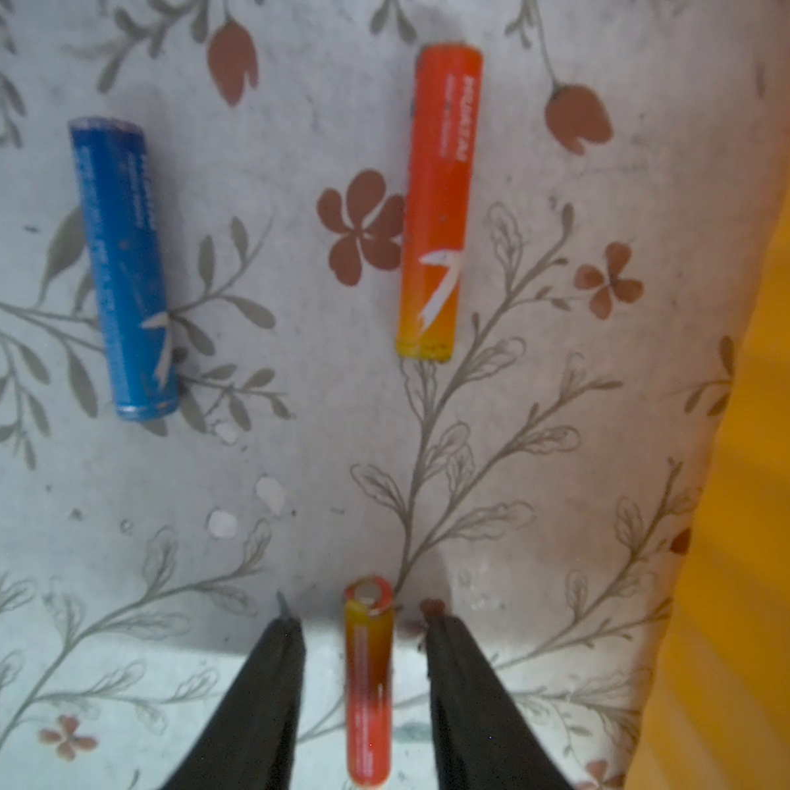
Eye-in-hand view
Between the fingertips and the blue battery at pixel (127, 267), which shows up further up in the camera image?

the blue battery at pixel (127, 267)

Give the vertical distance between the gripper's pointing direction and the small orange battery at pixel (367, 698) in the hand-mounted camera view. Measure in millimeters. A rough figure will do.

down by 5 mm

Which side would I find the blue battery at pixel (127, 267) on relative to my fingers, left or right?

left

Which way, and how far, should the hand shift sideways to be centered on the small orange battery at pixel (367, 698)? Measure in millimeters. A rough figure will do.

left by 2 mm

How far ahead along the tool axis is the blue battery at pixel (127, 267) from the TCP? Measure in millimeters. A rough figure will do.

12 mm

